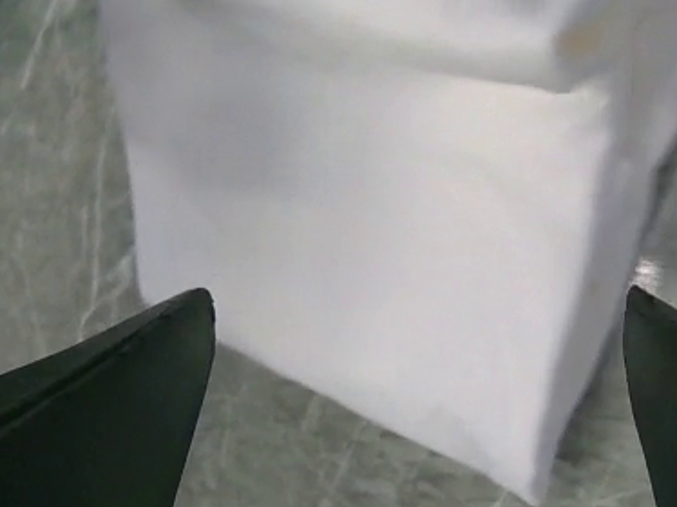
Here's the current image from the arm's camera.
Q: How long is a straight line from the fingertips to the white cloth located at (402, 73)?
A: 0.141m
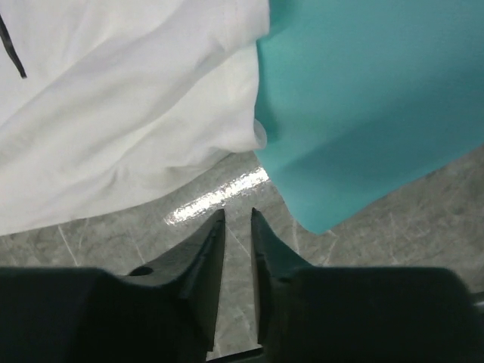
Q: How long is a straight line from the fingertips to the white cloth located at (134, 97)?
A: 0.121m
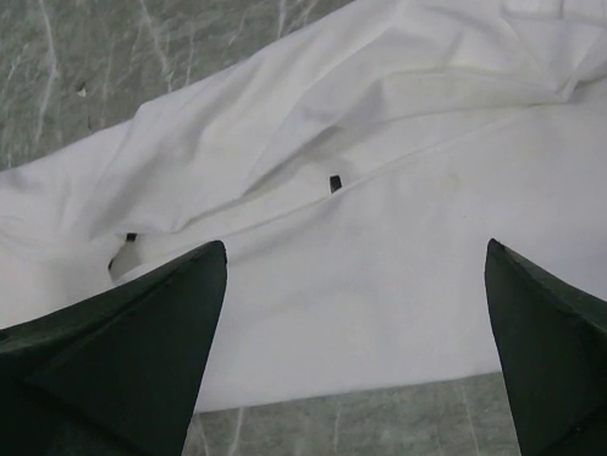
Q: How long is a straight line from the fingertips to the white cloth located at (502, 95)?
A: 0.169m
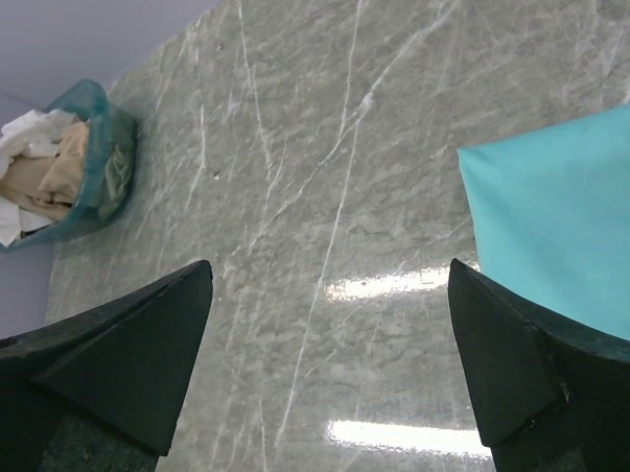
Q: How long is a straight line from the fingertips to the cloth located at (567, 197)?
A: 0.194m
